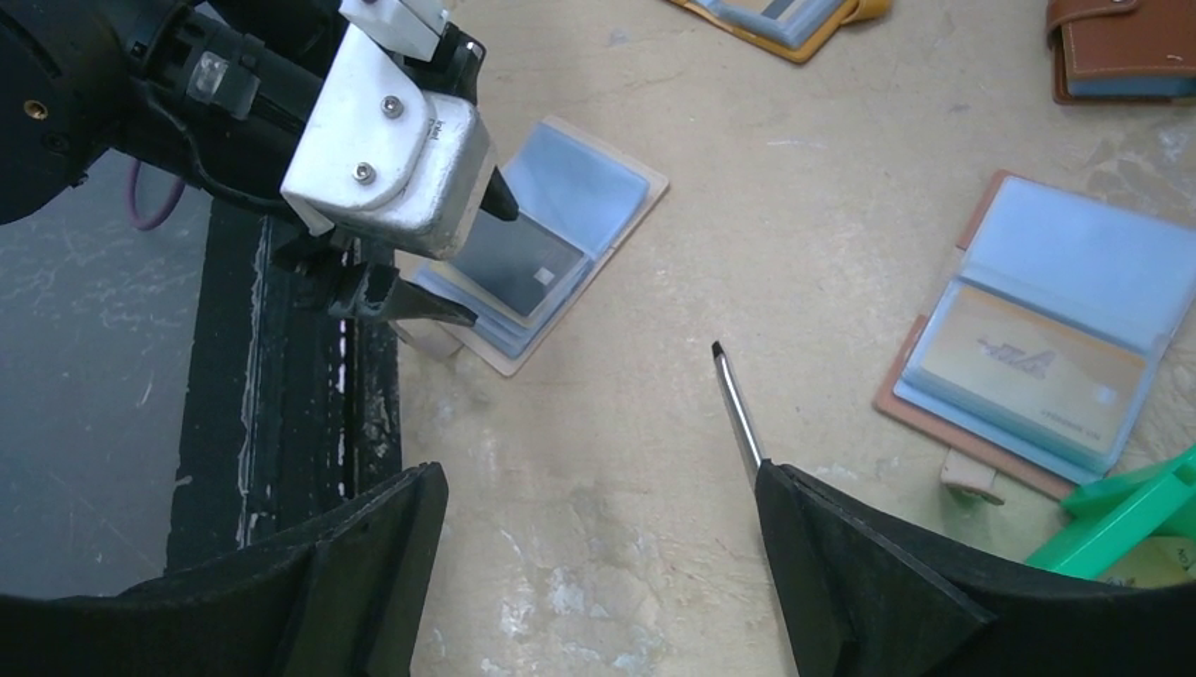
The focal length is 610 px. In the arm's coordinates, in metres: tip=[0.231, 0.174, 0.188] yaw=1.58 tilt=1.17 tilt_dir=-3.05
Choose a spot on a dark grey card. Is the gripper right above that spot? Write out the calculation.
Dark grey card: pixel (516, 260)
Where the gripper would land: (672, 514)
Offset right in the picture ≈ -0.089 m
Offset up in the picture ≈ 0.151 m
Picture right, in the arm's axes = (cos(yaw), sin(yaw)) = (cos(1.58), sin(1.58)) = (-0.009, 1.000)
Picture up, in the arm's axes = (-sin(yaw), cos(yaw)) = (-1.000, -0.009)
Move = offset right × picture right + offset up × picture up = -0.089 × (-0.009, 1.000) + 0.151 × (-1.000, -0.009) = (-0.150, -0.090) m
Target = tip + move = (0.231, 0.174) + (-0.150, -0.090) = (0.081, 0.084) m
Length of the move = √((-0.150)² + (-0.090)²) = 0.175 m
Lined up (within 0.02 m)? 0.175 ≥ 0.02, so no
